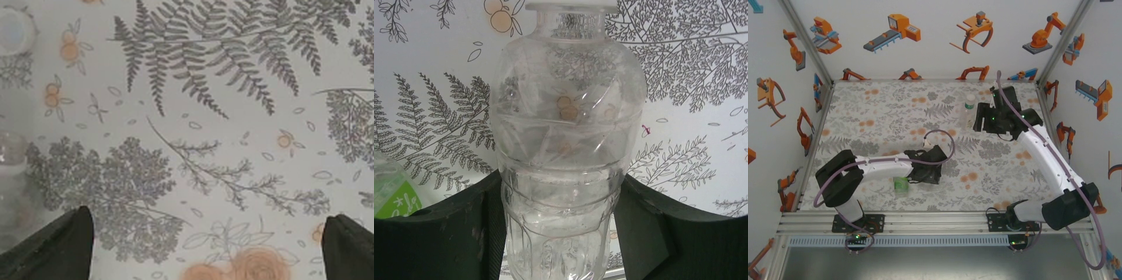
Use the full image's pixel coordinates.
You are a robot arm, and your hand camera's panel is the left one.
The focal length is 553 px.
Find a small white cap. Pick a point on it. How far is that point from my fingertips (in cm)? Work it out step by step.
Where the fingertips would meet: at (206, 224), depth ≈ 14.9 cm
Small white cap: at (10, 28), depth ≈ 36.9 cm
Forward = object depth − fingertip depth = 36.9 − 14.9 = 22.0 cm
Right of the fingertips ≈ -13.4 cm
Down from the fingertips ≈ -10.3 cm
Distance = √(forward² + right² + down²) = √(22.0² + (-13.4)² + (-10.3)²) = 27.7 cm
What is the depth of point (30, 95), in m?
0.386
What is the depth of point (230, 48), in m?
0.345
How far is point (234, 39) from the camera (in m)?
0.343
